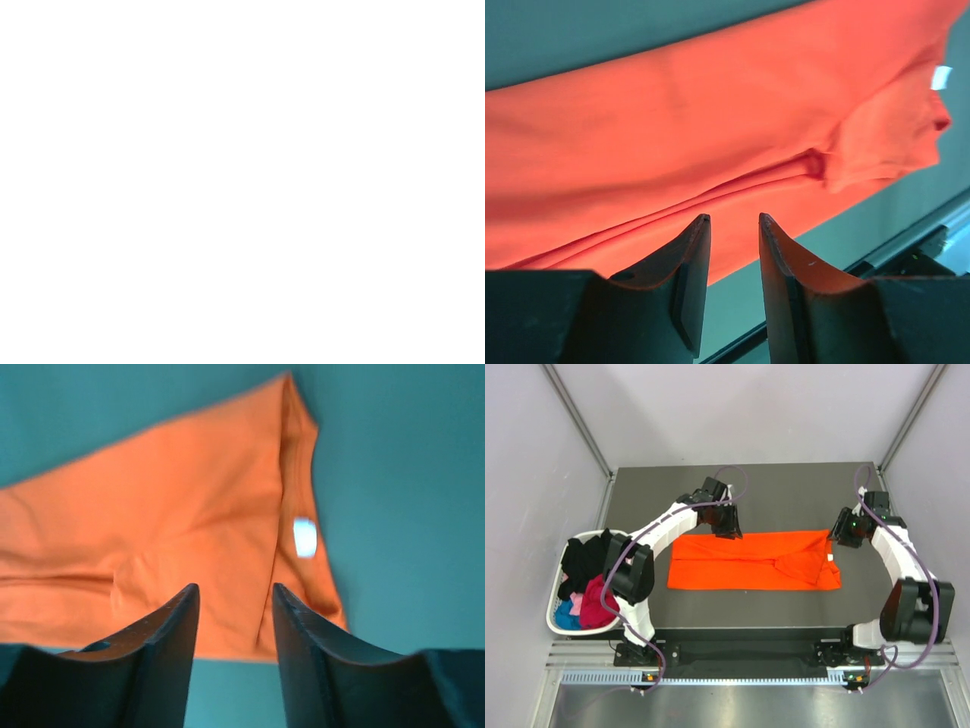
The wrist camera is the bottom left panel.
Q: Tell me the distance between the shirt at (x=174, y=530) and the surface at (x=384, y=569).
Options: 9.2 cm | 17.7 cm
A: 17.7 cm
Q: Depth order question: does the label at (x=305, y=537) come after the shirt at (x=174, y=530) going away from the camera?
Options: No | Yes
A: No
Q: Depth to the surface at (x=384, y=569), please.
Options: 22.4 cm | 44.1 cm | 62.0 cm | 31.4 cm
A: 22.4 cm
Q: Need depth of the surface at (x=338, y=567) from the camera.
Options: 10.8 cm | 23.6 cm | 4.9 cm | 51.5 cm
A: 23.6 cm
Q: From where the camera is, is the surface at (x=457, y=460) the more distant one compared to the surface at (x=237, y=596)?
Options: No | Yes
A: No
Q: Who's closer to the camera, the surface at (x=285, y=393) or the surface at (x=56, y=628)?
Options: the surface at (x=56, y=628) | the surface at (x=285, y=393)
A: the surface at (x=285, y=393)
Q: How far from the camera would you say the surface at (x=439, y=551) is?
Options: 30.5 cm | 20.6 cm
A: 20.6 cm
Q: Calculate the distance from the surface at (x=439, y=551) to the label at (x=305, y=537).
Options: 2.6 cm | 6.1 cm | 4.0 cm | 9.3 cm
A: 9.3 cm
